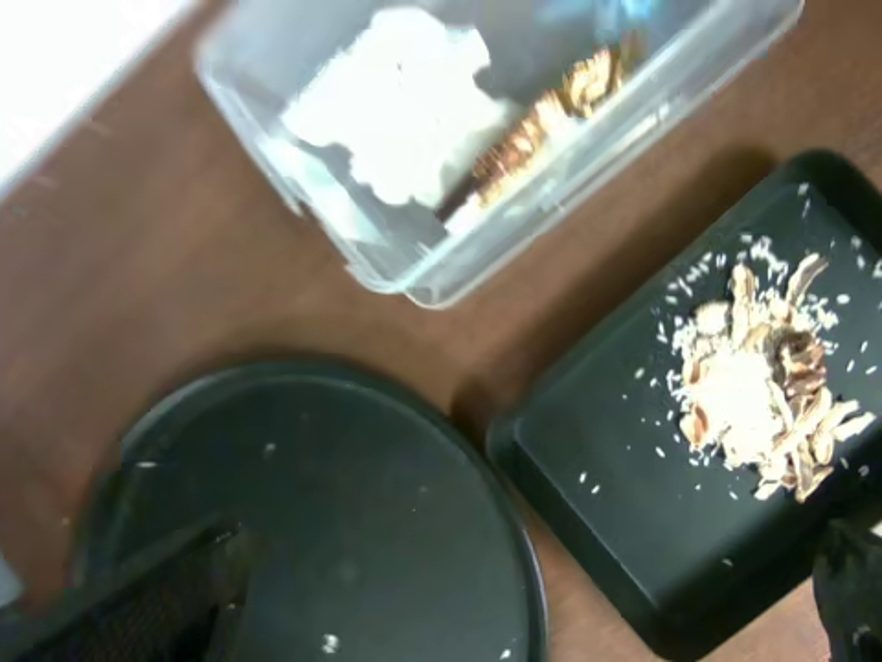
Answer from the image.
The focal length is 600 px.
[request] So is the black rectangular tray at [693, 552] left of the fingers, or right of them?
[reply] Right
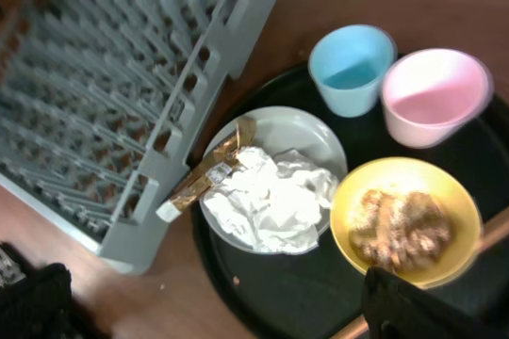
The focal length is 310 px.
[request] So is the blue cup at [353, 55] left of the fingers, or right of them?
[reply] Right
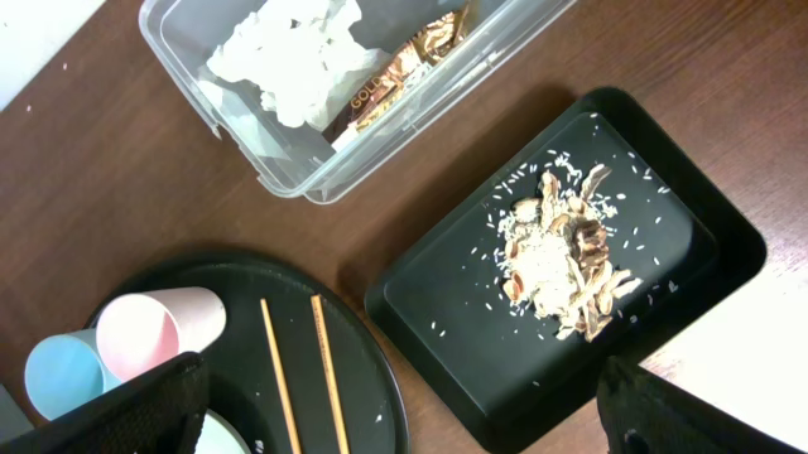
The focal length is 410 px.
[request] So is the blue cup at [68, 377] left of the fingers, or right of them?
[reply] Left
